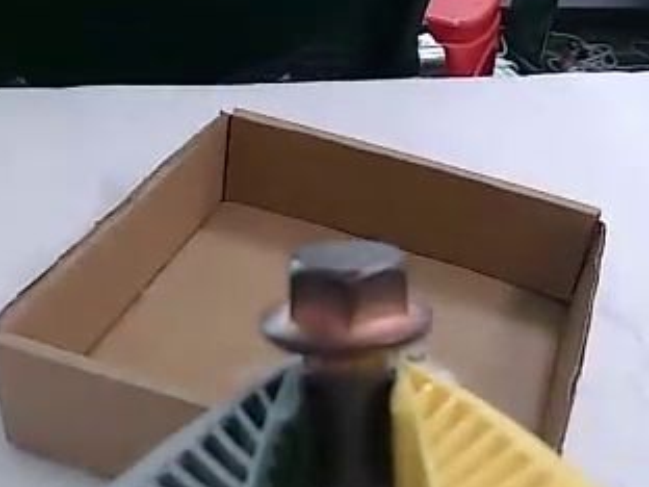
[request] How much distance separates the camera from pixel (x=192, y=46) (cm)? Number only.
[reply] 68
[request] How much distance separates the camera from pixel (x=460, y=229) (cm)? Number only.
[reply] 36
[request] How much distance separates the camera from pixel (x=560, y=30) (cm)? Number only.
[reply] 224
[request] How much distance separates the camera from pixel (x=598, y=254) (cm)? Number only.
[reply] 33
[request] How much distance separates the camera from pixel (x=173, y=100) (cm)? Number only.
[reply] 47
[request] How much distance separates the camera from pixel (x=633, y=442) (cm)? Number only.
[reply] 31
